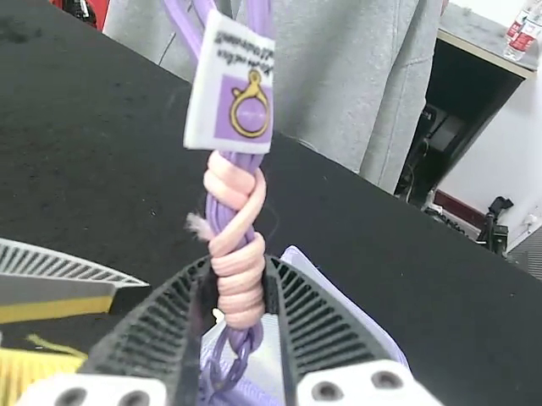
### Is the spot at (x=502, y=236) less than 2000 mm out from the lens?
Yes

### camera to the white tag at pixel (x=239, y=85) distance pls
Maybe 97 mm.

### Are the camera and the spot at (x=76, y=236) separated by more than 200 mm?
Yes

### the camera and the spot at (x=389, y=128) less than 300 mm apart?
No

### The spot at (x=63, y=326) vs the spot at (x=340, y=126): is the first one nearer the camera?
Yes

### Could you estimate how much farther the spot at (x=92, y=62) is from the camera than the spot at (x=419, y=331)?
The spot at (x=92, y=62) is 145 mm farther back.

